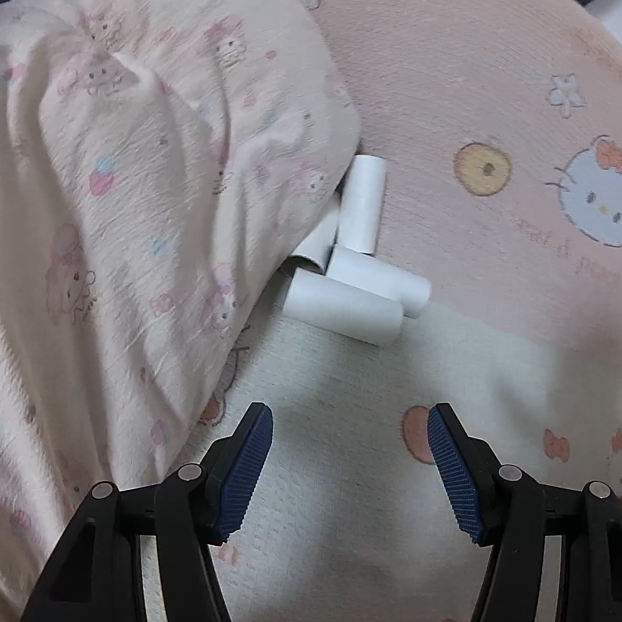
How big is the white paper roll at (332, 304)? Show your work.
Actual size ≈ 11.2 cm
Edge pixels: (288, 290), (399, 327)
Apparent size = sqrt((399 - 288)^2 + (327 - 290)^2) = 117 px
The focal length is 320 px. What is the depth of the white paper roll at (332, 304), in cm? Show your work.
Distance = focal length * actual size / apparent size = 320 * 11.2 / 117 = 30.6 cm
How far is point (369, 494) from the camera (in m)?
0.229
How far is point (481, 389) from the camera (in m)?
0.323
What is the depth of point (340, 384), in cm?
26.9
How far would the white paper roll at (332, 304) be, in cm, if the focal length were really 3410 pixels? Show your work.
Distance = focal length * actual size / apparent size = 3410 * 11.2 / 117 = 326.4 cm
